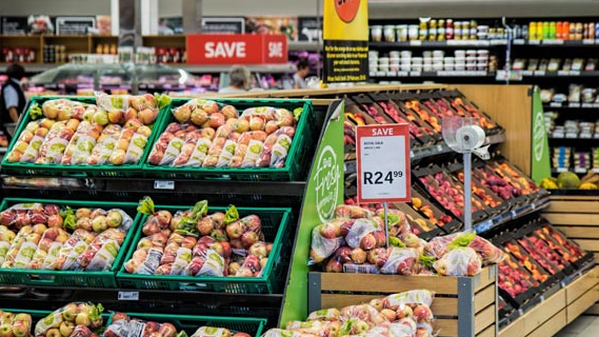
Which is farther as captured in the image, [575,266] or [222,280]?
[575,266]

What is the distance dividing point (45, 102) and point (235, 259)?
1.26m

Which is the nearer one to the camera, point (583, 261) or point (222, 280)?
point (222, 280)

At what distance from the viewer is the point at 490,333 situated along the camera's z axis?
5072 mm

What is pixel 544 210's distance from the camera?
808 centimetres

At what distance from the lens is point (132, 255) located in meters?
4.53

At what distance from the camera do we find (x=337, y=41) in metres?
7.10

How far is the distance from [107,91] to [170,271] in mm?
9949

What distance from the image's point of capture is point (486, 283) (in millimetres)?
4935

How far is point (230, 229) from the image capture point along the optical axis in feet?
14.6

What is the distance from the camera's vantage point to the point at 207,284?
14.3 feet

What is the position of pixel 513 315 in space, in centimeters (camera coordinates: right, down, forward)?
(110, 76, 599)

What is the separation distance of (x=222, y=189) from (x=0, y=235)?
919 millimetres

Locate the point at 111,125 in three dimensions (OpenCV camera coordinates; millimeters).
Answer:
(-800, -181, 4916)

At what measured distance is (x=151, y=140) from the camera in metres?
4.79

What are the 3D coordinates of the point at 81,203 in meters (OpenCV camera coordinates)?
(-0.90, 0.15, 4.79)

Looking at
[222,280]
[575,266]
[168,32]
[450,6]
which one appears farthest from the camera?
[168,32]

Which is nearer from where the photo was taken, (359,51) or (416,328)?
(416,328)

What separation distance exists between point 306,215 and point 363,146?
0.42m

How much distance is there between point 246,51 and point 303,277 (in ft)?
39.6

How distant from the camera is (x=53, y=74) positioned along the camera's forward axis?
14.1m

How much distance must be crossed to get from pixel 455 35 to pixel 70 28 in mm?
15900

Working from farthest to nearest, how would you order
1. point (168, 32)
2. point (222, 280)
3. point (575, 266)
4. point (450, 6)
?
point (168, 32), point (450, 6), point (575, 266), point (222, 280)
